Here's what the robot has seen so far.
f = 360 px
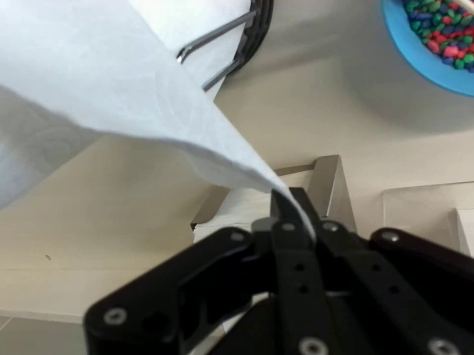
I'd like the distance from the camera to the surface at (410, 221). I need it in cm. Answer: 40.6
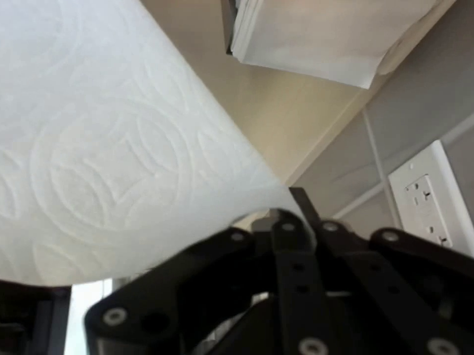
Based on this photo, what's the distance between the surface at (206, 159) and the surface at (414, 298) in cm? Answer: 8.7
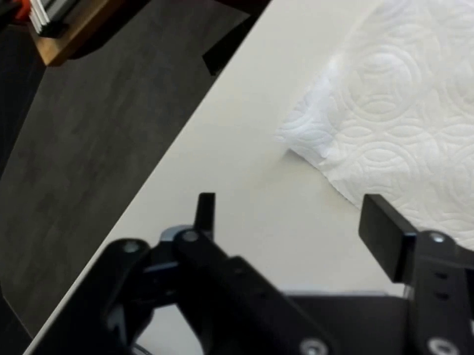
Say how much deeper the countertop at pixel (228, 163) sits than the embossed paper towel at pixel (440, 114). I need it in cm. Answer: 9.3
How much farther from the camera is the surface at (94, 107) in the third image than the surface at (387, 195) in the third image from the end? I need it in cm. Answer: 124.0
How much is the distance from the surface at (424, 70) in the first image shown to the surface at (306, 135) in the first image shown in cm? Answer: 14.0
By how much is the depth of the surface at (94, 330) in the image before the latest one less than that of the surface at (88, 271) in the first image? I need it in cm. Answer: 58.6
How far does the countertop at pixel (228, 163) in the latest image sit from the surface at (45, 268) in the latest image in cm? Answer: 215.1
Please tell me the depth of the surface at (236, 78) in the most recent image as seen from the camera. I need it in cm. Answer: 35.0
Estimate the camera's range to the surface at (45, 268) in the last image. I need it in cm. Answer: 211.4
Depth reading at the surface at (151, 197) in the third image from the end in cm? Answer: 51.7
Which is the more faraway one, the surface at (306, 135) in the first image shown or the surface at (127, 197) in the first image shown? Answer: surface at (127, 197) in the first image shown
